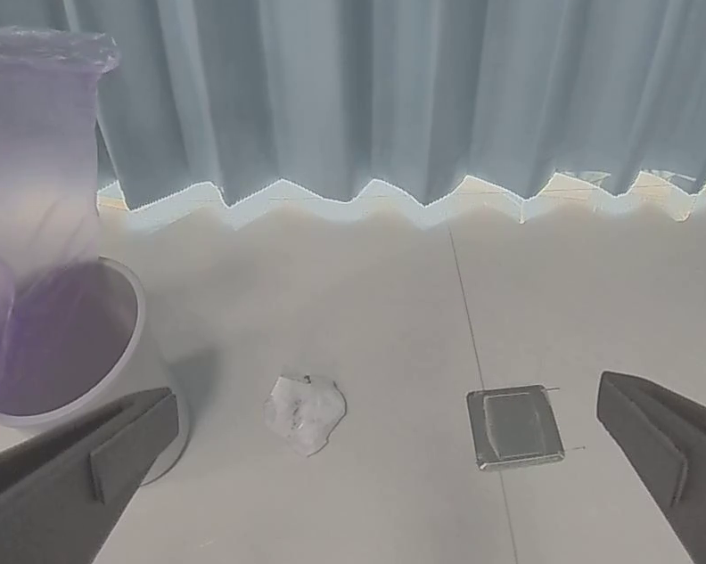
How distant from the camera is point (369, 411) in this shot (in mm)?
653

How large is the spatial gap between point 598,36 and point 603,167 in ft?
0.95

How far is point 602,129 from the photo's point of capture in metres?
0.79

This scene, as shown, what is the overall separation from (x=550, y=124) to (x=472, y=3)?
10.84 inches

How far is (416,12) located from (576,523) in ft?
2.52

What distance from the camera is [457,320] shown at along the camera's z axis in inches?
29.25

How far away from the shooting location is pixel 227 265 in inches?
33.57

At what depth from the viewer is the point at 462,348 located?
27.88 inches

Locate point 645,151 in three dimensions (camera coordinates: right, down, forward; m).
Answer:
(0.600, -0.245, 0.801)

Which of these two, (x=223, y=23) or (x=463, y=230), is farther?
(x=463, y=230)

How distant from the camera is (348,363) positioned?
27.80 inches

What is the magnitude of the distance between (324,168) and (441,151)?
0.767 ft

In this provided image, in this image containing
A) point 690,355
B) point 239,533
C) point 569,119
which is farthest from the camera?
point 569,119

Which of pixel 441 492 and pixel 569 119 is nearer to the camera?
pixel 441 492

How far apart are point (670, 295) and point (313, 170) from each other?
2.374ft

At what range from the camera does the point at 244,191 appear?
92.9 cm

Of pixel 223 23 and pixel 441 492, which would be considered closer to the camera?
pixel 441 492

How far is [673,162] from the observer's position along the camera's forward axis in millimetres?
817

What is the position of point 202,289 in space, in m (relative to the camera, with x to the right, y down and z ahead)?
(-0.268, 0.018, 0.819)

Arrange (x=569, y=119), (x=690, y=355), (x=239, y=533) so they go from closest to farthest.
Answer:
1. (x=239, y=533)
2. (x=690, y=355)
3. (x=569, y=119)

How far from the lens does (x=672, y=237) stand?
81.3cm

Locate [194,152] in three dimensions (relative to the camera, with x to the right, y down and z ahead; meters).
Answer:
(-0.334, -0.258, 0.911)

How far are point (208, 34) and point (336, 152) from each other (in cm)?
31.4
